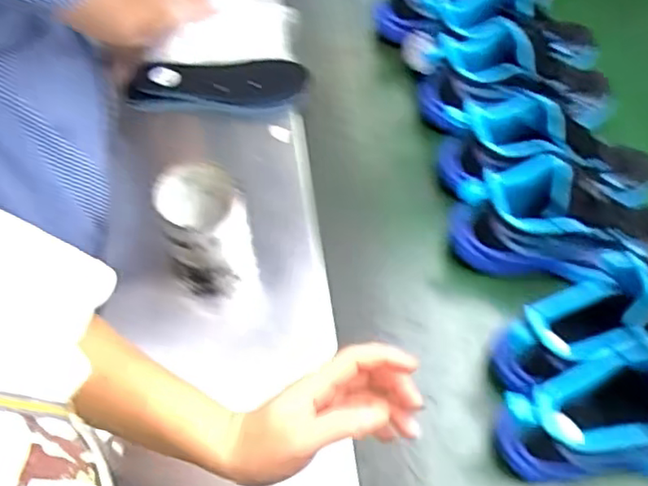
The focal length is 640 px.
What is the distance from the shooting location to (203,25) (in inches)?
34.71

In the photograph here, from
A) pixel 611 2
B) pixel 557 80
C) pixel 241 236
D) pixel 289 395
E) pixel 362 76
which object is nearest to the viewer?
pixel 289 395

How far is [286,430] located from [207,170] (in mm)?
332

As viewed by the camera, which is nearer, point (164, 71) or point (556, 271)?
point (556, 271)

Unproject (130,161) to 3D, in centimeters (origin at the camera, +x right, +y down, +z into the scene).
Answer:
(-23.9, -10.1, 79.1)

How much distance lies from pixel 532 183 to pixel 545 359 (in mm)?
184

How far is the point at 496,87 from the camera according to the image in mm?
760

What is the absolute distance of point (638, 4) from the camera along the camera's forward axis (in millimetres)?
1178

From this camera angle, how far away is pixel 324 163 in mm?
843

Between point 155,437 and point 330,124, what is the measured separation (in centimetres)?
52.6

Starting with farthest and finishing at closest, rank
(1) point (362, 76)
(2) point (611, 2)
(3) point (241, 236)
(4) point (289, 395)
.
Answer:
(2) point (611, 2) → (1) point (362, 76) → (3) point (241, 236) → (4) point (289, 395)

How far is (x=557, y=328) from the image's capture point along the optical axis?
619 mm

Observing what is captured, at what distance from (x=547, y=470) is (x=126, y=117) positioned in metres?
0.622

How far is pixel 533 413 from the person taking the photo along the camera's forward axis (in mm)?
522

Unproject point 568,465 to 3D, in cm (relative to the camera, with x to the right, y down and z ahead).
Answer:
(21.6, 19.6, 56.3)

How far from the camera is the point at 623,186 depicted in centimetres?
73.0

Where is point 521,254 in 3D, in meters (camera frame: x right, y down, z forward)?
(0.209, 0.013, 0.678)

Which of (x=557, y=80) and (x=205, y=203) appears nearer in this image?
(x=205, y=203)

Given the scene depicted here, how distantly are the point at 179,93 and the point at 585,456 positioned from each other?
604 mm

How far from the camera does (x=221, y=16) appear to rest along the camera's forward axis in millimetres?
900

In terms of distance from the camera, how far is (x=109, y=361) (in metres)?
0.408

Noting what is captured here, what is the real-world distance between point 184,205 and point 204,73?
25.5cm

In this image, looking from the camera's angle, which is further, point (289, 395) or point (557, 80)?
point (557, 80)
